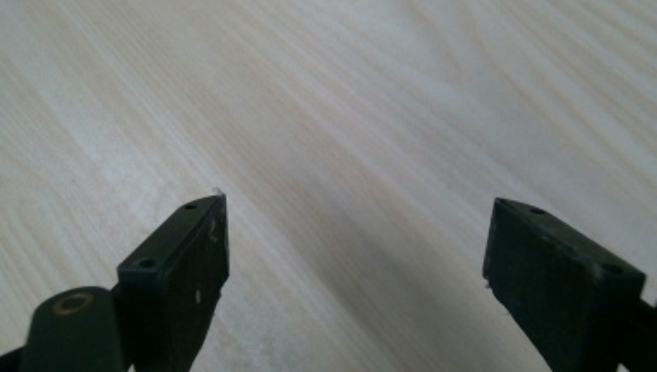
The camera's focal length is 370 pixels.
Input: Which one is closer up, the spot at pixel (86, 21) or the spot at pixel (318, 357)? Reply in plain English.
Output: Of the spot at pixel (86, 21) and the spot at pixel (318, 357), the camera is closer to the spot at pixel (318, 357).
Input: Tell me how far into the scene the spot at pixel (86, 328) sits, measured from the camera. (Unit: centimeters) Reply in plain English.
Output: The spot at pixel (86, 328) has a depth from the camera of 5.6 cm.
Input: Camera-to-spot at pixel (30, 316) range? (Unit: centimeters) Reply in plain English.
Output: The photo places the spot at pixel (30, 316) at a depth of 15.0 cm.
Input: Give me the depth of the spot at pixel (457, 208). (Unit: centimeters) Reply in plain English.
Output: The camera's distance to the spot at pixel (457, 208) comes out to 14.1 cm.
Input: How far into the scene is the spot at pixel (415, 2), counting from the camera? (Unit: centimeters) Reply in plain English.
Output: Measured from the camera, the spot at pixel (415, 2) is 15.4 cm away.
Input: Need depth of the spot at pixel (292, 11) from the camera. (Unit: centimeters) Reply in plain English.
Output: Relative to the camera, the spot at pixel (292, 11) sits at a depth of 15.8 cm.
